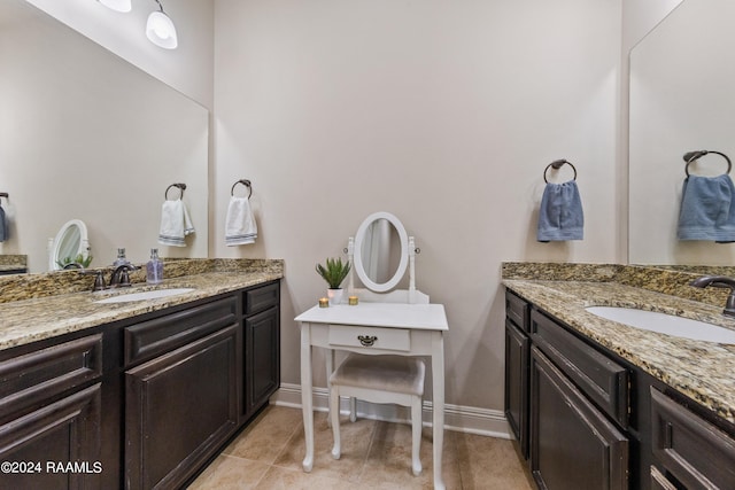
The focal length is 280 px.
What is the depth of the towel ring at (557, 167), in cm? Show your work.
Edge pixels: (543, 171), (577, 171)
Real size ≈ 19.4 cm
Size in the image = 577 - 543 = 34 px
Depth = focal length · real size / size in the image = 280 · 19.4 / 34 = 159.8 cm
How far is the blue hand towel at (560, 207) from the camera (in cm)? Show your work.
Edge pixels: (560, 183), (560, 241)
Real size ≈ 32.3 cm
Size in the image = 241 - 183 = 58 px
Depth = focal length · real size / size in the image = 280 · 32.3 / 58 = 155.9 cm
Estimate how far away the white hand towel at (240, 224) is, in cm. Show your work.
Edge pixels: (240, 197), (240, 245)
Real size ≈ 33.7 cm
Size in the image = 245 - 197 = 48 px
Depth = focal length · real size / size in the image = 280 · 33.7 / 48 = 196.6 cm
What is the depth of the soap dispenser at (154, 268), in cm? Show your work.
Edge pixels: (154, 248), (154, 284)
Real size ≈ 20.6 cm
Size in the image = 284 - 248 = 36 px
Depth = focal length · real size / size in the image = 280 · 20.6 / 36 = 160.2 cm
